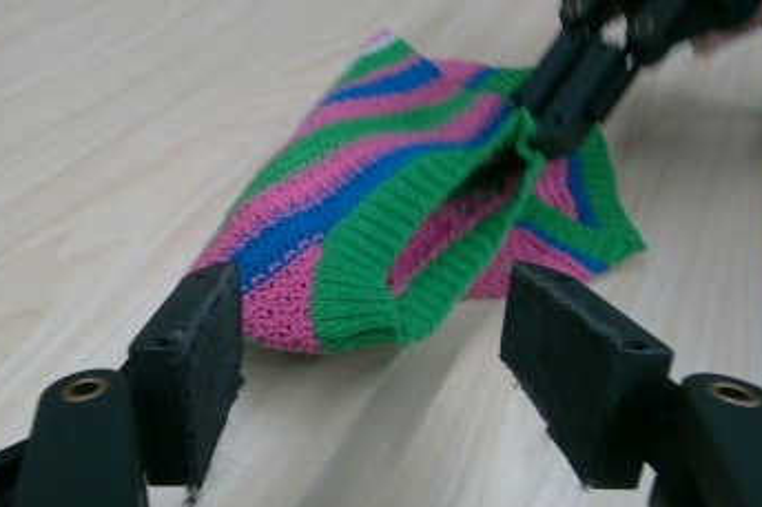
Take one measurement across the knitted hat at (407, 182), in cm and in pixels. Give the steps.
Actual span: about 12.4 cm
Opposite edges: (197, 259), (528, 139)
Span in pixels = sqrt((528 - 197)^2 + (259 - 139)^2) = 352 px
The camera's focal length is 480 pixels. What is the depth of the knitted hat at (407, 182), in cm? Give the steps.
Depth = focal length * actual span / span in pixels = 480 * 12.4 / 352 = 16.9 cm
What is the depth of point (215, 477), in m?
0.14
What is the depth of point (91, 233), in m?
0.20
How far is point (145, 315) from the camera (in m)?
0.18
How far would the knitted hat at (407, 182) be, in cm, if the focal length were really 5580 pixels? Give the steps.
Depth = focal length * actual span / span in pixels = 5580 * 12.4 / 352 = 196.6 cm
